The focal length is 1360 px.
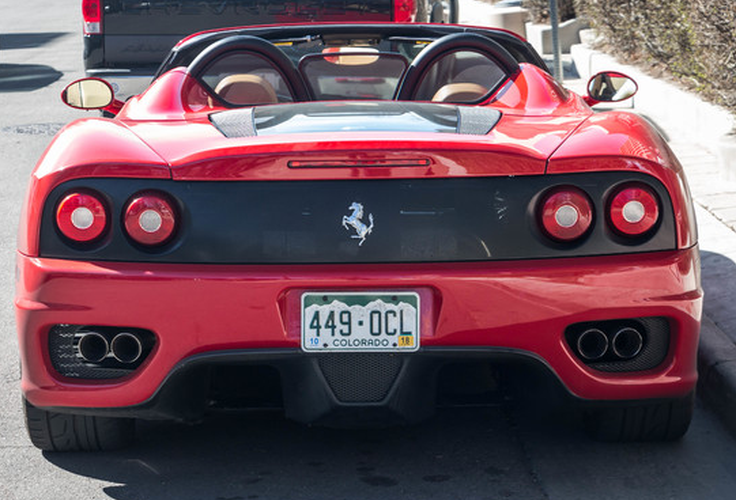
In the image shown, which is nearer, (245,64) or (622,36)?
(245,64)

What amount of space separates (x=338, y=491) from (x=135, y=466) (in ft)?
2.16

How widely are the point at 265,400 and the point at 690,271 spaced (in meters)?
1.29

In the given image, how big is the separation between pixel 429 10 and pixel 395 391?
27.6 feet

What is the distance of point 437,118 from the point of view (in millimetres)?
4037

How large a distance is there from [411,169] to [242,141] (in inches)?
18.6

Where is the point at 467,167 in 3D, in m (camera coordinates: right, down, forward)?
(0.27, -0.22, 3.68)

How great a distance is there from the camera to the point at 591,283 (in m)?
3.70

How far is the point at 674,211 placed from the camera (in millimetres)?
3827

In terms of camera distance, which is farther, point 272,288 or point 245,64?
point 245,64

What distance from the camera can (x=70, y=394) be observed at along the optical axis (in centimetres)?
382

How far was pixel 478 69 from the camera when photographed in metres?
5.25

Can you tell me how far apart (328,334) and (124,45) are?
6.03m

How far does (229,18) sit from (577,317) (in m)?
6.15

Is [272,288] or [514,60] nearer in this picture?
[272,288]

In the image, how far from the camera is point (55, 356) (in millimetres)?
3840

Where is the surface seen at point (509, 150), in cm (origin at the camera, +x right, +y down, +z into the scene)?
(39, -27, 370)

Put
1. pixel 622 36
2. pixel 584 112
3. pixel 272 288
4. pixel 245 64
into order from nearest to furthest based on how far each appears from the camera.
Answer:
pixel 272 288
pixel 584 112
pixel 245 64
pixel 622 36

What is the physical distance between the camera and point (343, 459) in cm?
419

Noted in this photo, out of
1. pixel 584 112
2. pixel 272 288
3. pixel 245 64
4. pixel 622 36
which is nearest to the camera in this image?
pixel 272 288

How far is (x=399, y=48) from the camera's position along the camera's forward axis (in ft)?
21.0

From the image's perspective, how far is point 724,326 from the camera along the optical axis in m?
5.24

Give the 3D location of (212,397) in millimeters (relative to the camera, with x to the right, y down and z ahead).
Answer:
(-470, 448, 4118)
